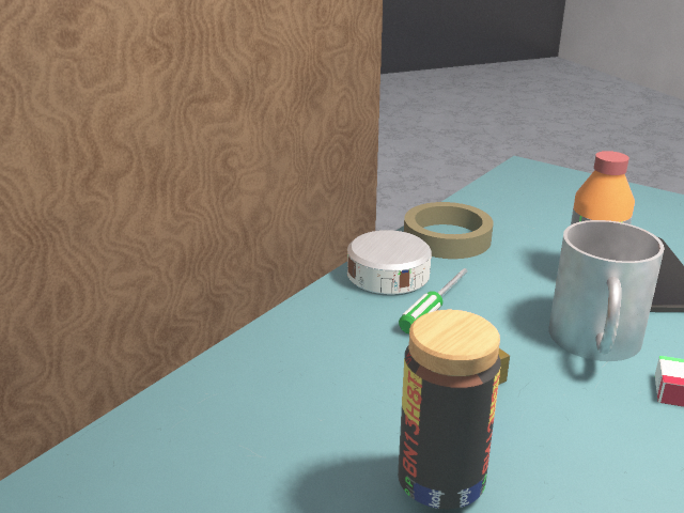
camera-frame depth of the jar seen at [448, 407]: 46.0 cm
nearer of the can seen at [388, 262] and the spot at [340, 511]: The spot at [340, 511]
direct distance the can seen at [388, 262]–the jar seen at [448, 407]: 29.4 cm
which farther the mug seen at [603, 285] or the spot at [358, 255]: The spot at [358, 255]
